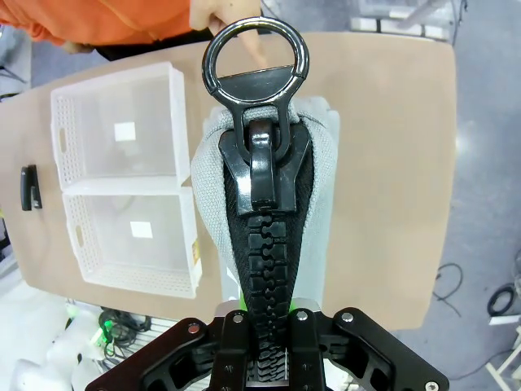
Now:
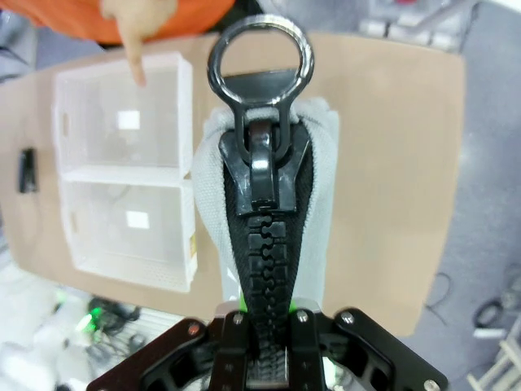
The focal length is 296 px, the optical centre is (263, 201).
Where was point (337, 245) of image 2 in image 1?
[339, 242]
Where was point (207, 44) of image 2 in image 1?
[196, 51]
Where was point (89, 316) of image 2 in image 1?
[100, 330]
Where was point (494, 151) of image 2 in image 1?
[495, 138]
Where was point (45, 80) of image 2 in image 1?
[43, 97]
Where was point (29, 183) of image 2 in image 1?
[33, 200]
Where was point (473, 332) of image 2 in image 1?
[489, 321]
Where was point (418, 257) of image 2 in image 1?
[422, 249]
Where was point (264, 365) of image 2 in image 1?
moved
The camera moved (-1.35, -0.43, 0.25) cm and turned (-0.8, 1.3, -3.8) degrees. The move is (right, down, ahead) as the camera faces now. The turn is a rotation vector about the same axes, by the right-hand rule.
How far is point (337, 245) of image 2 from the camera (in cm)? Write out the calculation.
Same point in image 1: (339, 242)
Lens distortion: small
Corrected for the turn = (339, 242) rotated by (0.8, -1.3, 3.8) degrees = (329, 242)
Shift in x = 329 - 337 = -8 px, too small to triangulate
Estimated depth: about 54.0 cm
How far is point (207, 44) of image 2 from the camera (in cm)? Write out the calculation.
Same point in image 1: (196, 51)
Lens distortion: too large to triangulate
Estimated depth: about 46.4 cm
